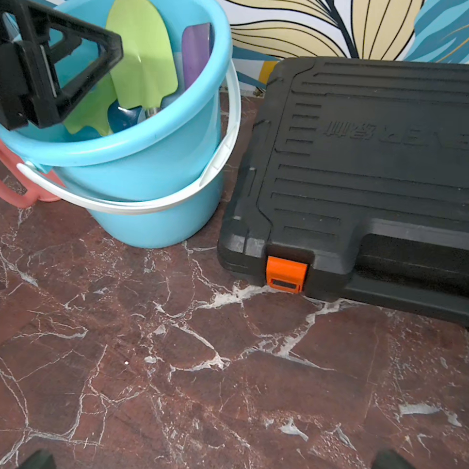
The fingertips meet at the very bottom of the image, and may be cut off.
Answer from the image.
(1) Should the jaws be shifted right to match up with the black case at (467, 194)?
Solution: yes
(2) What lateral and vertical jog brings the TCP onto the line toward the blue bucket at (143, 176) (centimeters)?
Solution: 6 cm to the left; 4 cm up
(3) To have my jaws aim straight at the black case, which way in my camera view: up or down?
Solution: up
